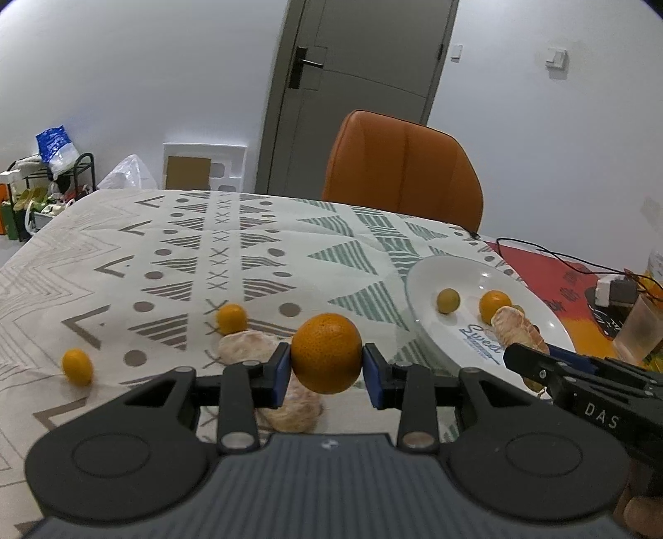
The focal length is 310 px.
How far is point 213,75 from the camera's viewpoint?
123.1 cm

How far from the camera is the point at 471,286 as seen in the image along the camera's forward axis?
0.338m

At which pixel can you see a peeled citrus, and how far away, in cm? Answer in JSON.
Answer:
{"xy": [247, 347], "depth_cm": 20.9}

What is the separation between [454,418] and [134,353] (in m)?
0.243

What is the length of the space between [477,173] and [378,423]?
1.316m

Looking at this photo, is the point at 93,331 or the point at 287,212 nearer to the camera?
the point at 93,331

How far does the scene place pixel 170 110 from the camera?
128.0cm

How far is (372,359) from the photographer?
0.402ft

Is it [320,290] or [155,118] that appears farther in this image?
[155,118]

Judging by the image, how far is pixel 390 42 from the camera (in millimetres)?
1268

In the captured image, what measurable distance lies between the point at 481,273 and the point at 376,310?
0.155 meters

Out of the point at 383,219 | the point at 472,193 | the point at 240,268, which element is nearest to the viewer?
the point at 240,268

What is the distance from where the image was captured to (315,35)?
1204 millimetres

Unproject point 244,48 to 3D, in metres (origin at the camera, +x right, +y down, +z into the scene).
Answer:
(-0.421, -1.137, 1.181)

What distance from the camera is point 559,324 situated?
11.05 inches

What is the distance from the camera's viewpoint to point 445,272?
1.081 feet

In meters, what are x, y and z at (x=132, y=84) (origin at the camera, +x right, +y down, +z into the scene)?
(-1.031, -1.006, 1.130)

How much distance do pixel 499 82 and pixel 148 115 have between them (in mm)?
1711
